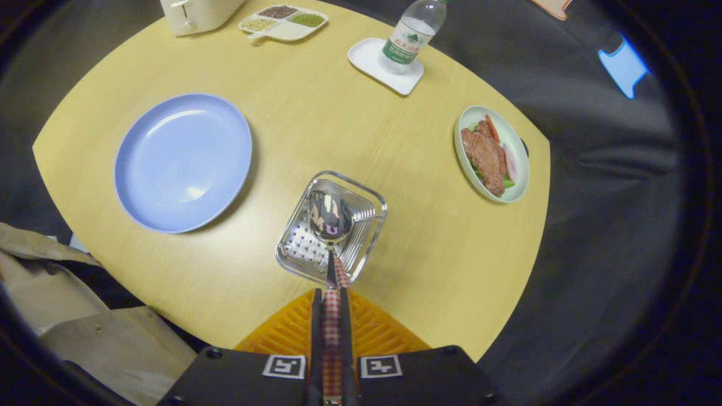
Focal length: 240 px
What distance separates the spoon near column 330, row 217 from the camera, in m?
Looks like 0.211 meters.
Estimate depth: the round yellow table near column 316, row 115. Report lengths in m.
0.325 meters or so.
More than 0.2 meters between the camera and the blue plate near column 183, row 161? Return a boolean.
True
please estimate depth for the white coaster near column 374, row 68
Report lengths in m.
It's 0.368 meters away.
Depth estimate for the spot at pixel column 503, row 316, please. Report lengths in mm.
Estimated at 369 millimeters.
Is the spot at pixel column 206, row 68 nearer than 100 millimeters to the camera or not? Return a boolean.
False
